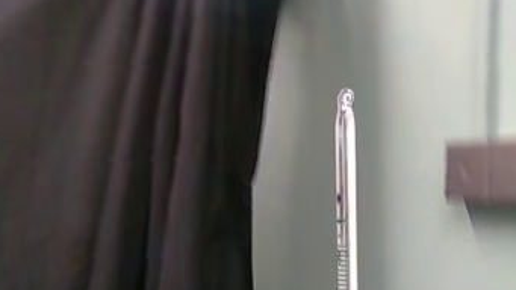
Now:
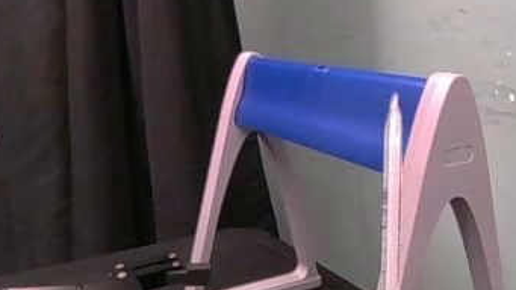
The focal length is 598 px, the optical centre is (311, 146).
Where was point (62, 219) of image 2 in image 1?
out of view
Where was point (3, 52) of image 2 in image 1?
[27, 283]
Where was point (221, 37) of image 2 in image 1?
out of view
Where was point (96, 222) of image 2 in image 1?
out of view
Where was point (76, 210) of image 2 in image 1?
out of view
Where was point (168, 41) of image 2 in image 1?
out of view
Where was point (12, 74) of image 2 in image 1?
out of view
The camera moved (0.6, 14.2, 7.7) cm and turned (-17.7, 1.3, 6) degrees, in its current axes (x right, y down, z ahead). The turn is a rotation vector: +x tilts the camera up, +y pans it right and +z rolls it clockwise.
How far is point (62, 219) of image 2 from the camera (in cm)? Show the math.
Match in image 1: out of view, so can't triangulate
Depth: about 114.8 cm
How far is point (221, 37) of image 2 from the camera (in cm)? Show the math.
Match in image 1: out of view, so can't triangulate
Depth: about 110.9 cm
